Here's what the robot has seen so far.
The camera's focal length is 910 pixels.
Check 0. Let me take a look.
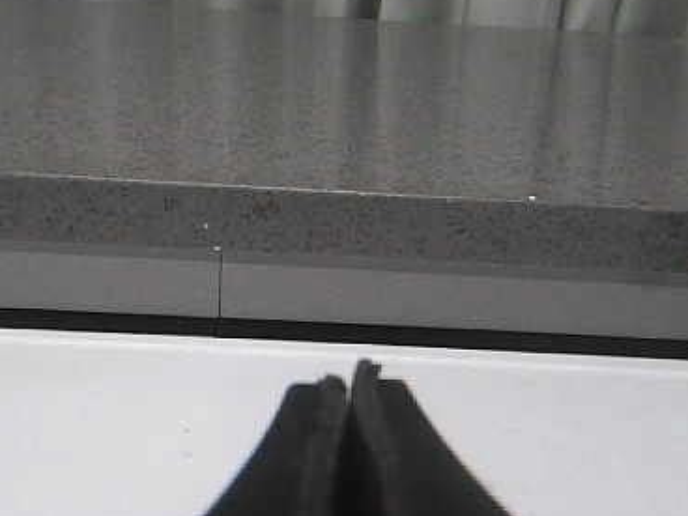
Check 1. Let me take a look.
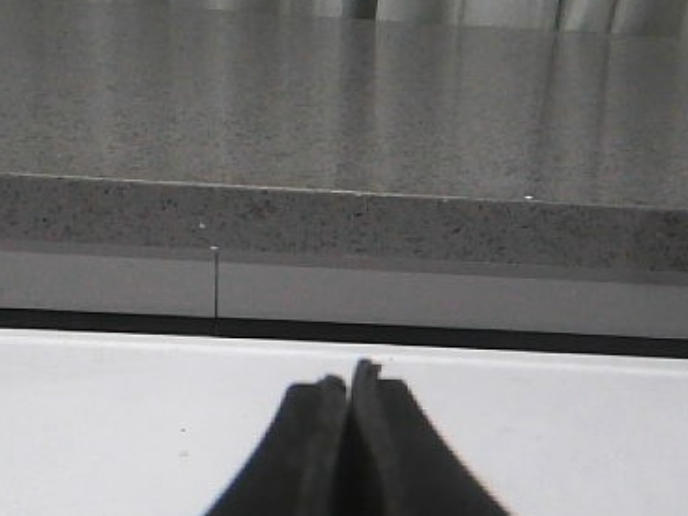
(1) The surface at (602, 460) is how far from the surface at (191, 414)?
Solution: 20.6 centimeters
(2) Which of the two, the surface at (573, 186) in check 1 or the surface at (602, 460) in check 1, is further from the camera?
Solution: the surface at (573, 186) in check 1
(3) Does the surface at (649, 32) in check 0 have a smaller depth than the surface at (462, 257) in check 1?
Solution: no
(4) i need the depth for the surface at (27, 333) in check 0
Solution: 53.6 centimeters
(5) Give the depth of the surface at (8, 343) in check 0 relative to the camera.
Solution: 52.3 centimeters
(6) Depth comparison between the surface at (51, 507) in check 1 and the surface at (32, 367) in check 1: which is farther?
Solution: the surface at (32, 367) in check 1
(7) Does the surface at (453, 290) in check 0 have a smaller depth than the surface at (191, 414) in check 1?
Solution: no
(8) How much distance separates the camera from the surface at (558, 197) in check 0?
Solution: 51.7 centimeters
